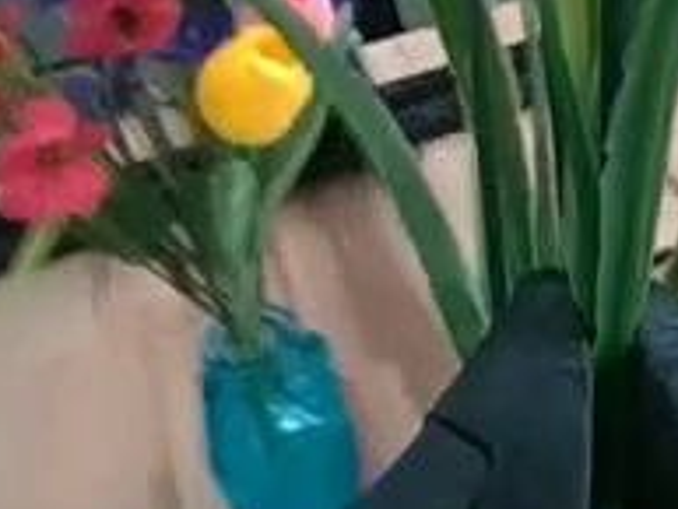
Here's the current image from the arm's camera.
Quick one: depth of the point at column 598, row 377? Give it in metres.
0.087 m
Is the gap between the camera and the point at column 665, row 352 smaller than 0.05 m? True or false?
False
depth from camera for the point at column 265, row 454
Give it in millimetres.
554 mm
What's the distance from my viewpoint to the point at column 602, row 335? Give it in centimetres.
9.1 cm
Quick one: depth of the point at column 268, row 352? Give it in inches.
21.3 in
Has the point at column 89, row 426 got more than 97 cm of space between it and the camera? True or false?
False
